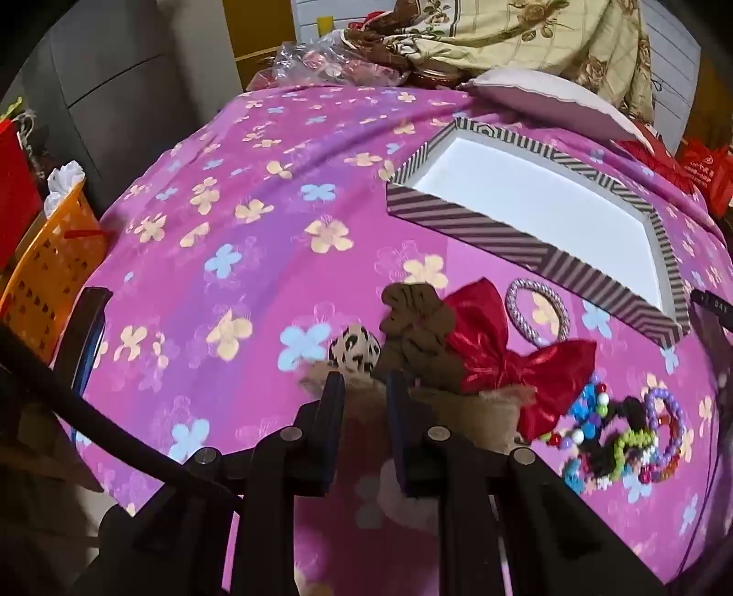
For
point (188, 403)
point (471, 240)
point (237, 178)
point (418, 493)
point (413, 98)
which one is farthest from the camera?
point (413, 98)

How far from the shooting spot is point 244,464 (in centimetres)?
6.8

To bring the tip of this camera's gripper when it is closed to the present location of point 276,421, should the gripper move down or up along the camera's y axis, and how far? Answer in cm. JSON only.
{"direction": "down", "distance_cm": 3.8}

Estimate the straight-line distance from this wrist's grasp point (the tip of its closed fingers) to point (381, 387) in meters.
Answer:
0.018

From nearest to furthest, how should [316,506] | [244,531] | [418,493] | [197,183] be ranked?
[244,531] < [418,493] < [316,506] < [197,183]

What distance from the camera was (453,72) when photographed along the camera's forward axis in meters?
0.586

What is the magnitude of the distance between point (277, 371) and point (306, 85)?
2.512ft

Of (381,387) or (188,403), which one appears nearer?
(381,387)

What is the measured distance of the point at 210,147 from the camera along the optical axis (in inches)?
16.54

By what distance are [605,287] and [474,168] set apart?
0.700 feet

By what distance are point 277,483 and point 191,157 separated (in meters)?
0.568

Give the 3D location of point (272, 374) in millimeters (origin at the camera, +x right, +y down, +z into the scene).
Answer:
(-64, 45, 181)

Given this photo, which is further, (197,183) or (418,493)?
(197,183)

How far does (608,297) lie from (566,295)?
1.60 inches

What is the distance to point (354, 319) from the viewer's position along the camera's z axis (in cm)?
20.1

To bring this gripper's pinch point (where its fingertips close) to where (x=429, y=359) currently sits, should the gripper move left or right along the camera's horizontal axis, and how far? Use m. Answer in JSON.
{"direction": "right", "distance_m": 0.036}

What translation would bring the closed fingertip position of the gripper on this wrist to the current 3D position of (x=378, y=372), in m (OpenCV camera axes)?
(0.007, 0.002, 0.029)

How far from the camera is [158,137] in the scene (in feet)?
2.660

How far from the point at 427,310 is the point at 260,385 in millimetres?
120

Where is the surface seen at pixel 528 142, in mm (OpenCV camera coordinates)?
(225, -230, 294)

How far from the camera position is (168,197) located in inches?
13.16

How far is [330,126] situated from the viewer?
0.406 meters

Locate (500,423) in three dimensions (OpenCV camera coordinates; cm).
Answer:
(5.9, 5.1, 10.8)

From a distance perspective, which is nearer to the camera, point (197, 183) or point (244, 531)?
point (244, 531)

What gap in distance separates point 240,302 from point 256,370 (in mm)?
57

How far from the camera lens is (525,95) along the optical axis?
0.335 metres

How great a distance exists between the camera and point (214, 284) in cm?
22.8
